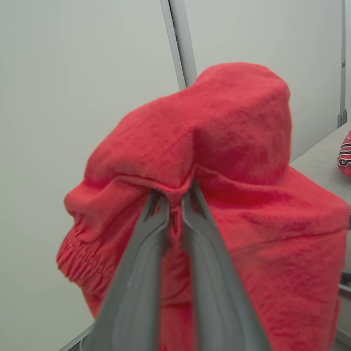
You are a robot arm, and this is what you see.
### How far would I have to move to get from pixel (22, 43) to pixel (210, 90) in a straight line? (Unit: mm)
Roughly 508mm in a straight line.

### How far would I have to move to get from pixel (128, 179) to pixel (323, 168) in a straight line? (Unit: mm)
Roughly 576mm in a straight line.

### How far would I have to move to get from pixel (264, 89) to pixel (268, 90) in a straight line? (Unit: mm)
Roughly 2mm in a straight line.

### Could you estimate how much farther pixel (323, 168) is from the camera than pixel (287, 229)? (Unit: mm)
Pixel (323, 168) is farther by 445mm.

### What's the camera depth reading for pixel (22, 43)? (Unit: mm)
Roughly 439mm.

### How far does the camera sit from pixel (128, 179)? (Unit: mm)
Somewhere near 98mm.

